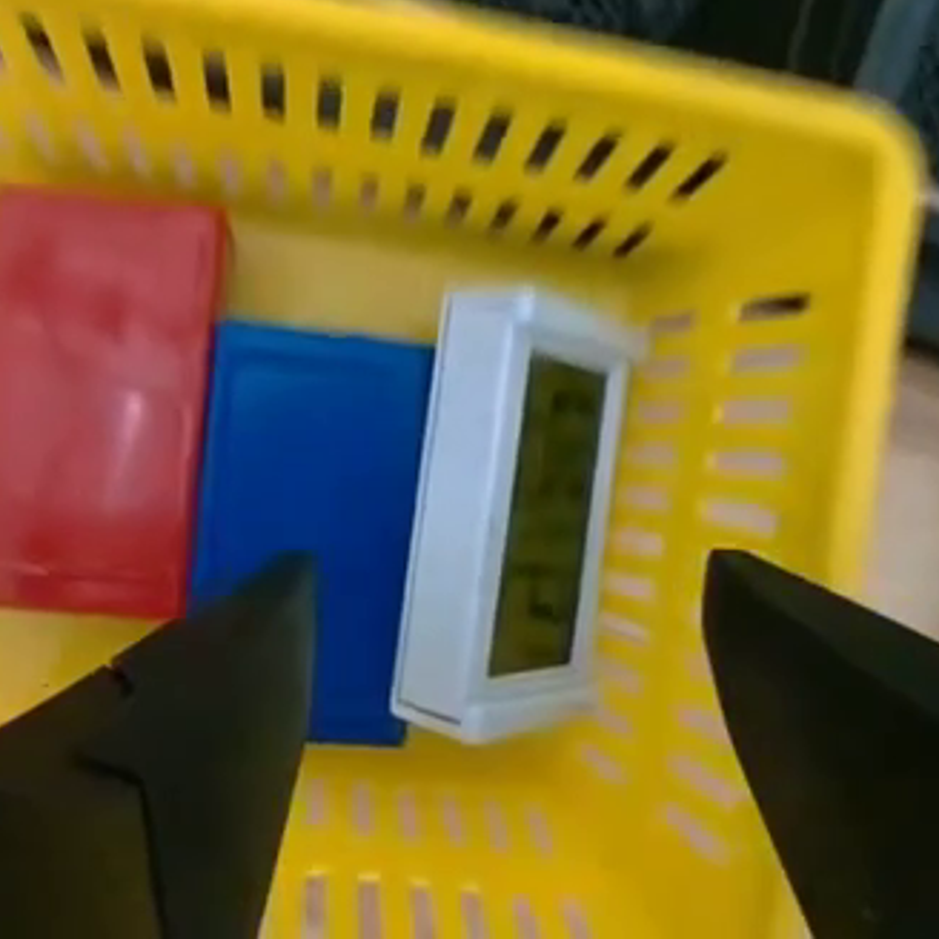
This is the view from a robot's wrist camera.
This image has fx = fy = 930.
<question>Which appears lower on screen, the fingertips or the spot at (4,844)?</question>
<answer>The spot at (4,844)</answer>
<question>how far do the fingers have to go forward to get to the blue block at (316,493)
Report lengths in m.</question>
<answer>0.03</answer>
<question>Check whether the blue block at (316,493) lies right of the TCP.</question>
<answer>Nope</answer>
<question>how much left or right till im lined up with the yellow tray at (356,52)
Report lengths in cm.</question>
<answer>left: 2</answer>
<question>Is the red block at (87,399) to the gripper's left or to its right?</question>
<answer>left</answer>
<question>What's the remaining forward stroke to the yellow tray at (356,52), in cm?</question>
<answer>2</answer>
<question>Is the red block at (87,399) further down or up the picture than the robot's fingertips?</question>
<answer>Up</answer>
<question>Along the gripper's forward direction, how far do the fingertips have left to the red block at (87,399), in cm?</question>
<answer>3</answer>
